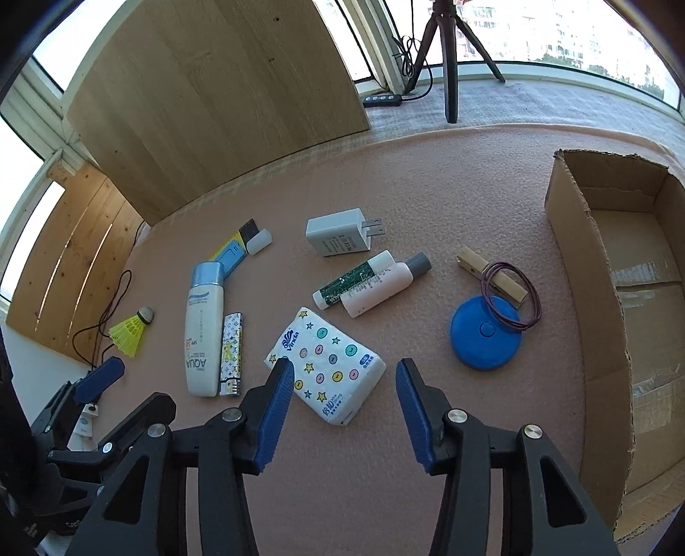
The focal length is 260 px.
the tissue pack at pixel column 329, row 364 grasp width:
53 millimeters
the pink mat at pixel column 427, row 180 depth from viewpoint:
235 millimeters
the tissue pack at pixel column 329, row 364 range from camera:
167 millimeters
